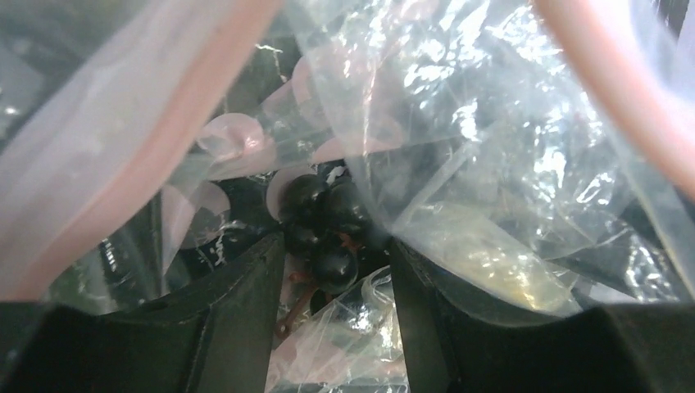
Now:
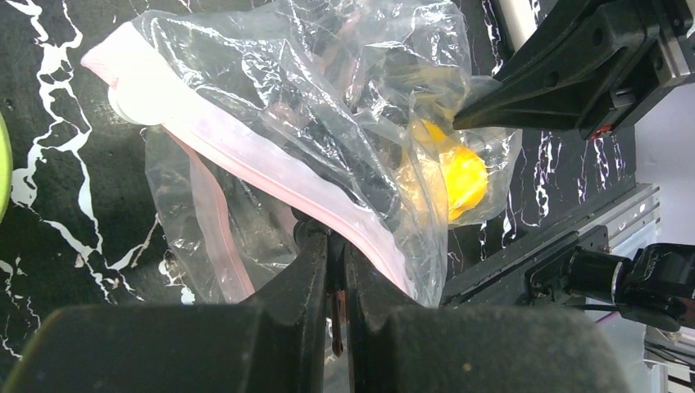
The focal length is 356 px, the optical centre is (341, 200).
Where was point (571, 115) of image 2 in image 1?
moved
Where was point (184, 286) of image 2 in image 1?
out of view
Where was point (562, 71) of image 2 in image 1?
moved
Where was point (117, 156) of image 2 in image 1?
out of view
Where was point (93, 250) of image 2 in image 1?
out of view
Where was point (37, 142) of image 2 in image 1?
out of view
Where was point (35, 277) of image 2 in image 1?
out of view
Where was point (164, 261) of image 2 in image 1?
out of view
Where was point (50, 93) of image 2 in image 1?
out of view
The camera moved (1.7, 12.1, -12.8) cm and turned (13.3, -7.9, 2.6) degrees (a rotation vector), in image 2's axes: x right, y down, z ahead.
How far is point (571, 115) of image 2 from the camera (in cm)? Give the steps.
Same point in image 1: it moved, so can't triangulate
Depth ~ 22.0 cm
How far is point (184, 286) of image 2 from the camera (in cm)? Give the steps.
Same point in image 1: out of view, so can't triangulate
Depth ~ 23.7 cm
